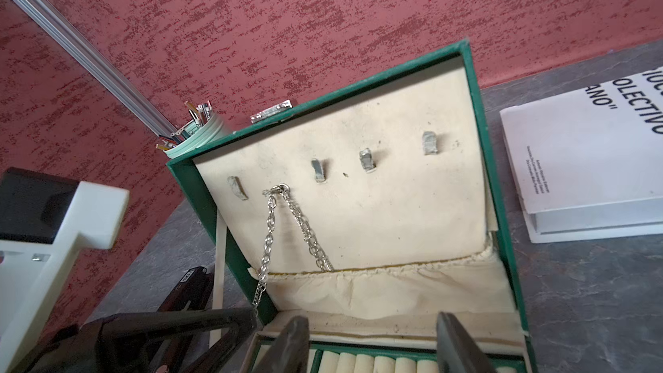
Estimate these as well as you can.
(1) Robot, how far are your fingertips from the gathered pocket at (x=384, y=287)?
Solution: roughly 4.4 in
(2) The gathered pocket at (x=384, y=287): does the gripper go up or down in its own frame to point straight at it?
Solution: down
